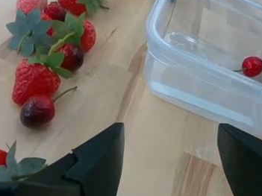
Seen from the wrist camera, the tupperware @ (236, 51) is offset from the fingertips by 11 cm right.
In the pointing direction, the distance still to close between the jaws and the tupperware @ (236, 51) is 25 cm.
